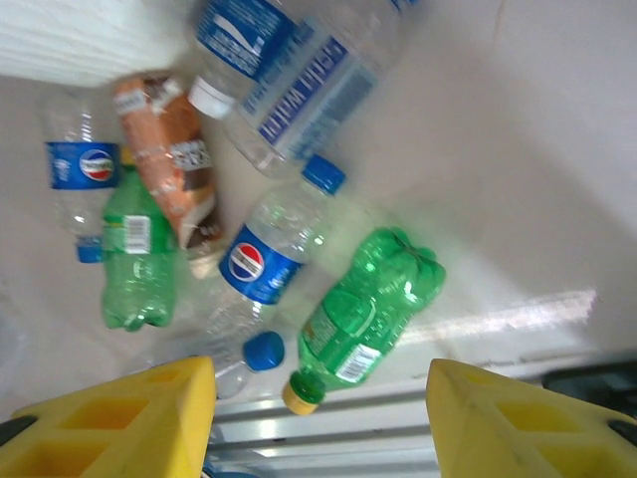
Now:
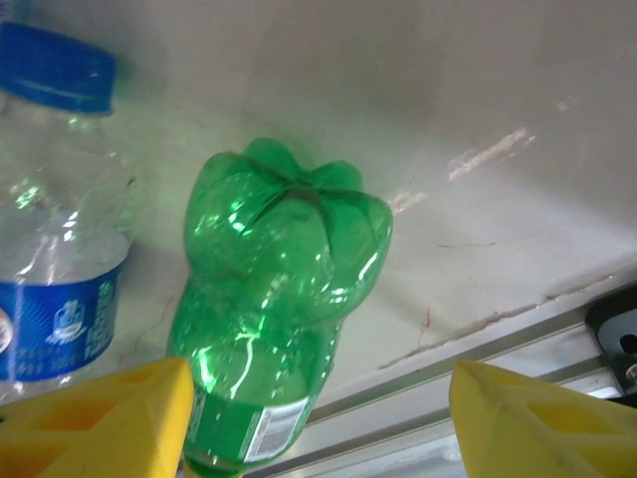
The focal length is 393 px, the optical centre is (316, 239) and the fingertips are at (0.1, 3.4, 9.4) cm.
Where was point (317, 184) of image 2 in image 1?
[417, 252]
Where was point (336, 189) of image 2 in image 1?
[425, 257]
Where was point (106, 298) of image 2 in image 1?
[294, 275]
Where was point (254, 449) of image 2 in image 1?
[343, 369]
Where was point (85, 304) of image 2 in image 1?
[289, 273]
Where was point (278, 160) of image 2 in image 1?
[402, 237]
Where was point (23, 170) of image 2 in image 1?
[278, 204]
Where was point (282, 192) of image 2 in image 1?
[402, 249]
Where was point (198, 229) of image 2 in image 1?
[362, 253]
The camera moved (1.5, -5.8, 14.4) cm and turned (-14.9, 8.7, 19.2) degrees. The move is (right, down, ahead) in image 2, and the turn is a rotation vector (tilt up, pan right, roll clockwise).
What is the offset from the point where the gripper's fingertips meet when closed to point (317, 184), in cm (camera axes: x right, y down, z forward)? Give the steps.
In image 1: (417, 252)
Lens distortion: small
Without the rotation = (417, 252) rotated by (14.9, -8.7, -19.2) degrees = (340, 126)
Disparity in y = 126 - 184 = -58 px
Pixels from centre = 126 - 239 = -113 px
Depth = (focal length * move down - pixels from centre * move ahead) / disparity = (393 * (-5.8) - (-113) * 14.4) / (-58) = (-2279.4 - (-1627.2)) / (-58) = -652.2 / (-58) = 11.2 cm
Right of the camera = (x - centre x) * depth / focal length = (317 - 316) * 11.2 / 393 = 0.0 cm
Down from the camera = (y - centre y) * depth / focal length = (184 - 239) * 11.2 / 393 = -1.6 cm
From the fingertips = (right, down, depth) - fingertips = (0.0, -1.6, 11.2) - (0.1, 3.4, 9.4) = (-0.1, -5.0, 1.8) cm
Between the fingers? no
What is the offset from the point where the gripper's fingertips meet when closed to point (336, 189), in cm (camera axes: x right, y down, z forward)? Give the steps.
In image 1: (425, 257)
Lens distortion: small
Without the rotation = (425, 257) rotated by (14.9, -8.7, -19.2) degrees = (349, 129)
Disparity in y = 129 - 189 = -60 px
Pixels from centre = 129 - 239 = -110 px
Depth = (focal length * move down - pixels from centre * move ahead) / disparity = (393 * (-5.8) - (-110) * 14.4) / (-60) = (-2279.4 - (-1584)) / (-60) = -695.4 / (-60) = 11.6 cm
Right of the camera = (x - centre x) * depth / focal length = (336 - 316) * 11.6 / 393 = 0.6 cm
Down from the camera = (y - centre y) * depth / focal length = (189 - 239) * 11.6 / 393 = -1.5 cm
From the fingertips = (right, down, depth) - fingertips = (0.6, -1.5, 11.6) - (0.1, 3.4, 9.4) = (0.5, -4.9, 2.2) cm
Between the fingers? no
